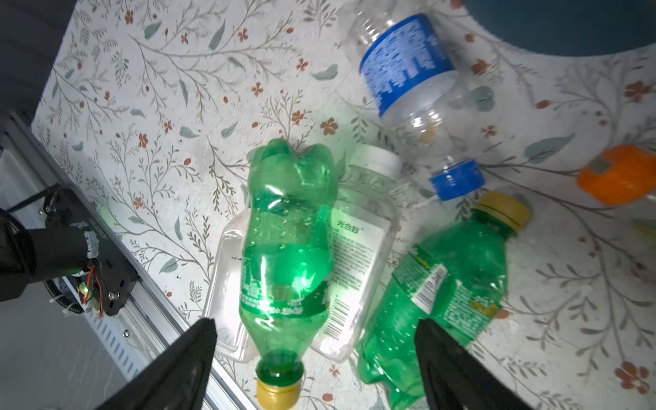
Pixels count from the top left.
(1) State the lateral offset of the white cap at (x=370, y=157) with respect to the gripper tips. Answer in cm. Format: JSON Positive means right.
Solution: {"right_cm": 4.2}
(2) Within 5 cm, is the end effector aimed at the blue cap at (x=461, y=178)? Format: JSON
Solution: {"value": false}
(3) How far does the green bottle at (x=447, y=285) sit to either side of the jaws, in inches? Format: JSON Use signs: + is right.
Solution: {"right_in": 3.8}
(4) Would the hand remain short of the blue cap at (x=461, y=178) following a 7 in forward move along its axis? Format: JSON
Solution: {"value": false}
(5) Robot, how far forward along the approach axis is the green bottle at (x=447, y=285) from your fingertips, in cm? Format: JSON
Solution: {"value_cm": 5.8}
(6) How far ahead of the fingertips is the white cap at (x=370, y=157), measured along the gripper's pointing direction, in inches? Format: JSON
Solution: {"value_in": 4.1}
